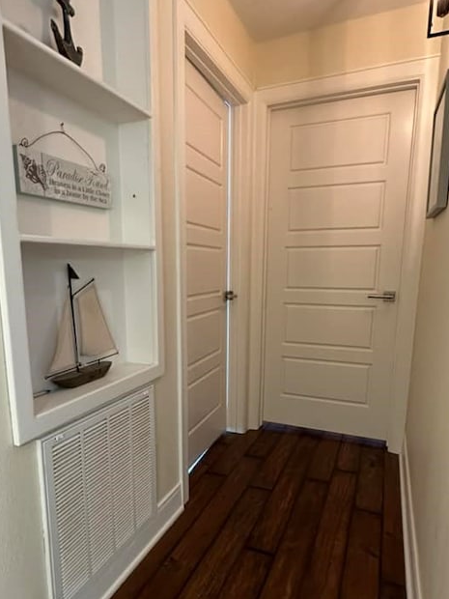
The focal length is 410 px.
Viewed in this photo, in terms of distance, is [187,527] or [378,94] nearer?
[187,527]

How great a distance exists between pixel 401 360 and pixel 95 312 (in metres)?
1.94

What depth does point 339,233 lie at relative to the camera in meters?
2.73

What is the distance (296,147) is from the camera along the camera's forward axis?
2.80 meters

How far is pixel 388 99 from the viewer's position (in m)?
2.58

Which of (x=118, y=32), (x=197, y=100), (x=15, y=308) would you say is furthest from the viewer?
(x=197, y=100)

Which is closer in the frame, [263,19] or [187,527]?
[187,527]

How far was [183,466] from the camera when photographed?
6.46 ft

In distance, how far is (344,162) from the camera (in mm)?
2692

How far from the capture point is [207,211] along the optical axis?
2466mm

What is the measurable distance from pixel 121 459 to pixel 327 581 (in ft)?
3.04

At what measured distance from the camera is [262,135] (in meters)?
2.80

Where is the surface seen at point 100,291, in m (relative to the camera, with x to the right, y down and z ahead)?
(-0.49, -0.03, 1.60)

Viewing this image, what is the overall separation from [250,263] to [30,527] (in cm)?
211

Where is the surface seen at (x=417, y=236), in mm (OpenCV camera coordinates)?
(1128, -358, 2486)

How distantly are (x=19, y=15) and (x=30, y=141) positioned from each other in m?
0.34

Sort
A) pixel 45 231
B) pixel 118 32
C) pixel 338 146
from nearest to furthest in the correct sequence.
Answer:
pixel 45 231
pixel 118 32
pixel 338 146

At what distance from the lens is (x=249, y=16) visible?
2519 mm

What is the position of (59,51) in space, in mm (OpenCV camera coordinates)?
(-507, -750, 1317)

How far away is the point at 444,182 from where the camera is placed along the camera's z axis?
1.71 m

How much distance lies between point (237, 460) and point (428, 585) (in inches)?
55.2
